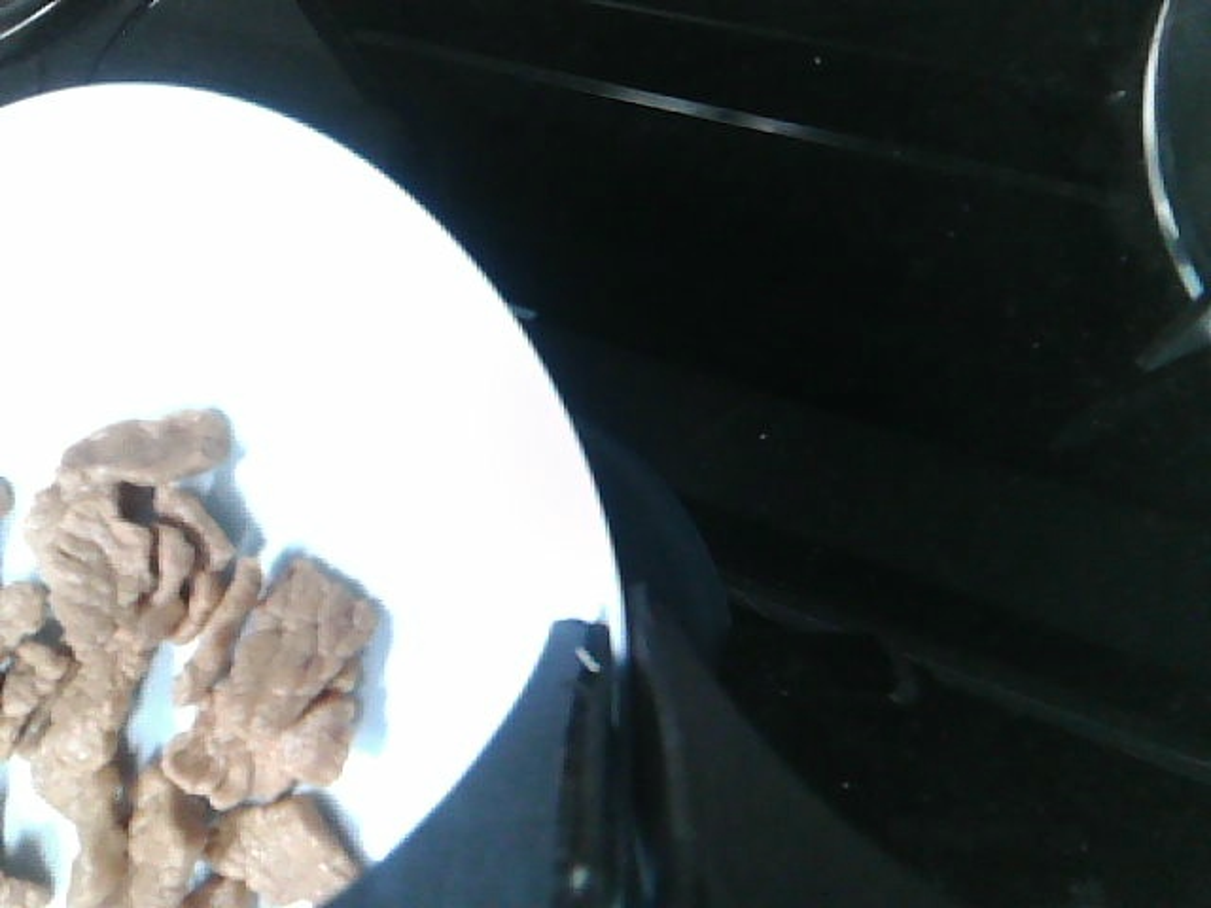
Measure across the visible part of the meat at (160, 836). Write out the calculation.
Actual size ≈ 1.3 cm
Edges: (129, 835), (204, 838)
Size in the image = √((204 - 129)² + (838 - 835)²) = 75 px
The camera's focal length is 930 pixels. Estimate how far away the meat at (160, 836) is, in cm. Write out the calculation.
Distance from the camera = focal length × actual size / size in the image = 930 × 1.3 / 75 = 16.1 cm
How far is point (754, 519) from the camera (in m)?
0.187
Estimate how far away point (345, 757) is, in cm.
15.1
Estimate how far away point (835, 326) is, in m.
0.194
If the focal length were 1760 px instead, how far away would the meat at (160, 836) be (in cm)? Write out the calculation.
Distance from the camera = focal length × actual size / size in the image = 1760 × 1.3 / 75 = 30.5 cm
